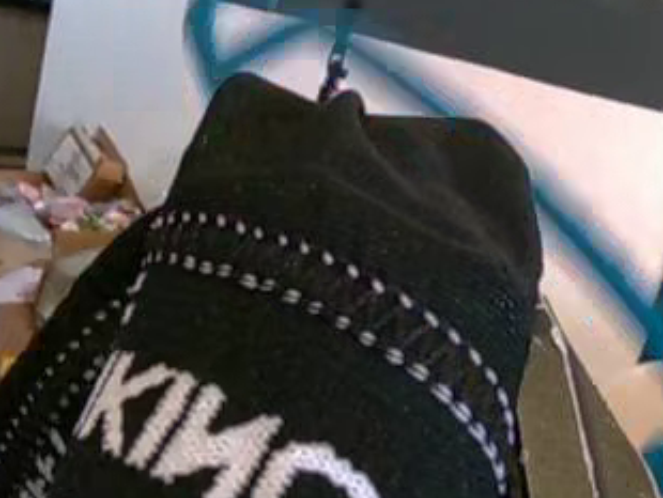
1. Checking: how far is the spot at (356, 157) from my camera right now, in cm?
8.2
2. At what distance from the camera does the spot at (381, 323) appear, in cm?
6.8
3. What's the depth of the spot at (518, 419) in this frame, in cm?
7.8
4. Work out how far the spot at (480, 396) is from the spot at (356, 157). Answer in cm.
2.6
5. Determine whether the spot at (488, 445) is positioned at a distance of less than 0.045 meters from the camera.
nope
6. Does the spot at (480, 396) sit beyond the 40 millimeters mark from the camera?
yep
